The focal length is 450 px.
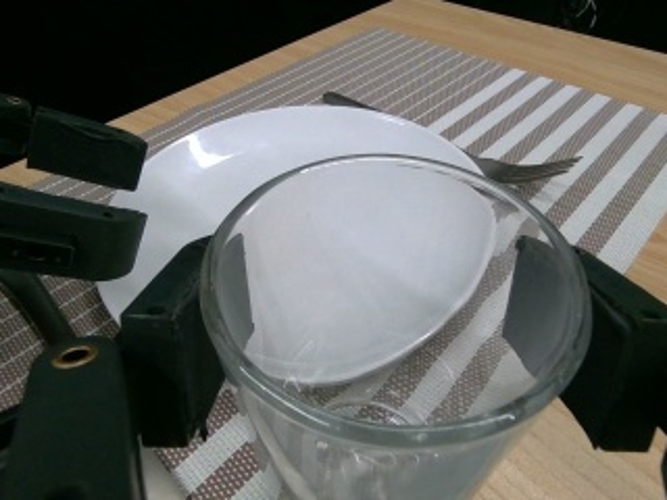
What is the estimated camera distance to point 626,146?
287mm

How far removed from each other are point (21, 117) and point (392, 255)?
0.489 ft

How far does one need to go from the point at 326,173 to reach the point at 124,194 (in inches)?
7.51

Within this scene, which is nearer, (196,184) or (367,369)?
(367,369)

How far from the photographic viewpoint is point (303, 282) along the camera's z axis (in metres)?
0.110

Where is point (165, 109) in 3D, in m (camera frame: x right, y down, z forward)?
(-0.130, -0.109, 0.353)

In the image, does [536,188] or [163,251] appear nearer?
[163,251]

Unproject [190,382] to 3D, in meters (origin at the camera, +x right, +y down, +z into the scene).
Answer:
(-0.023, 0.022, 0.074)

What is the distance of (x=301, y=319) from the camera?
0.120 metres

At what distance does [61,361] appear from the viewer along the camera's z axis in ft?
0.216

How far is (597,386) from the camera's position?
0.249ft

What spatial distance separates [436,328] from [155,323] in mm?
72

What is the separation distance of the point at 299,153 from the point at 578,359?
0.247 m

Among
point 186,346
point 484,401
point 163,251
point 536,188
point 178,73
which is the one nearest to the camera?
point 186,346

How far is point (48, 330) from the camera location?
0.664 feet

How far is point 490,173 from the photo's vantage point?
270 millimetres

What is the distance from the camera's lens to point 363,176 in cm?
9.7

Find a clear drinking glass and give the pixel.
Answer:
(390, 321)
